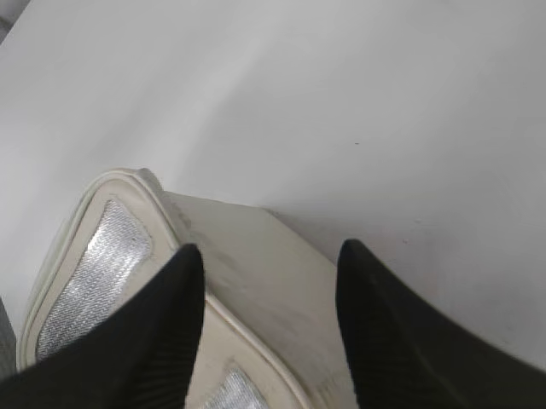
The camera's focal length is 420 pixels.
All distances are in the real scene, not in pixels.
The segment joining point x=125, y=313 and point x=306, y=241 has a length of 24 centimeters.
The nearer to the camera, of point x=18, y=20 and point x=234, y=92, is point x=234, y=92.
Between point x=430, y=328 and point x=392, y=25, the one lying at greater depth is point x=392, y=25.
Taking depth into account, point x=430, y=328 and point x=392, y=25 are 29 centimeters apart.
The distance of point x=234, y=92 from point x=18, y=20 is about 48 centimeters.
